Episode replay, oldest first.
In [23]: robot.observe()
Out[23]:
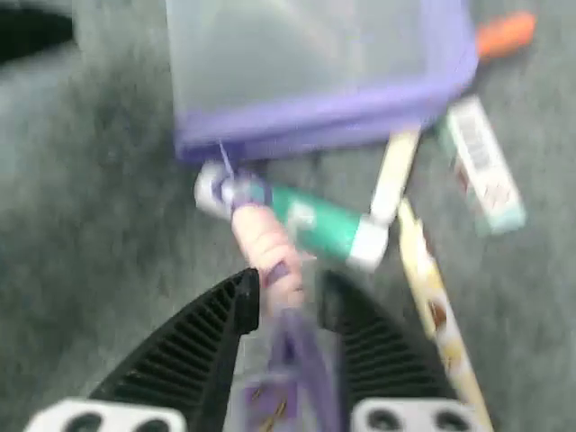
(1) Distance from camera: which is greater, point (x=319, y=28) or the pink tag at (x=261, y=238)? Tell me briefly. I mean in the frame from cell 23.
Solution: I'd go with point (x=319, y=28).
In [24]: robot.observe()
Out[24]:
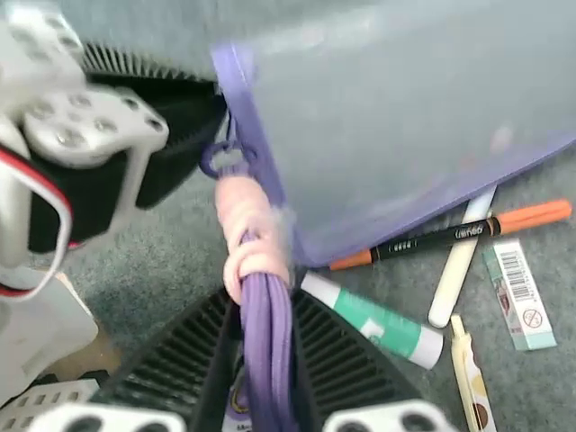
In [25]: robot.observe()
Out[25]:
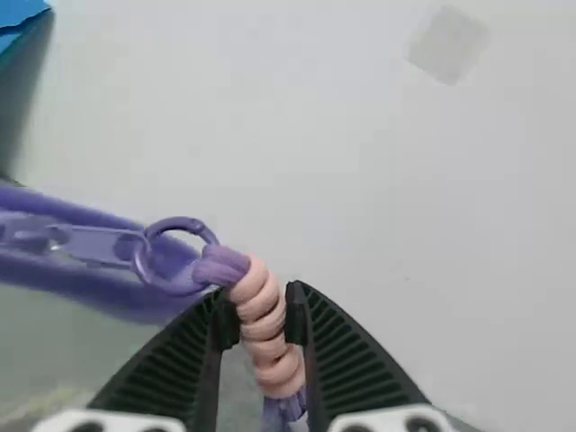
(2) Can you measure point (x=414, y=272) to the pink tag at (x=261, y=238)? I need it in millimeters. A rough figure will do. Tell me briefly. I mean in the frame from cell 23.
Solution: Estimated: 75 millimeters.
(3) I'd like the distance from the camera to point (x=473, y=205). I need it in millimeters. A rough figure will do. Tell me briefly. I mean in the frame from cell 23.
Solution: Close to 183 millimeters.
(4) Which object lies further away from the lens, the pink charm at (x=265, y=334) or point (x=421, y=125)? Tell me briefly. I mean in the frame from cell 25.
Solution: The farther one is point (x=421, y=125).
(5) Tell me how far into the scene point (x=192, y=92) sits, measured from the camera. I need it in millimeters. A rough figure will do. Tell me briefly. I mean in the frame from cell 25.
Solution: Estimated at 452 millimeters.
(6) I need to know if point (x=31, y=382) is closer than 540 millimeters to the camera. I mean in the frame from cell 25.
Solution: Yes.
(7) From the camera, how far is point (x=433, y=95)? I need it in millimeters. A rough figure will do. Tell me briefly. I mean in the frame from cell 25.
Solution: Its depth is about 418 millimeters.
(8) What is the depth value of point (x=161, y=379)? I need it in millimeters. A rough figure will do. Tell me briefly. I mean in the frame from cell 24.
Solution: Roughly 84 millimeters.
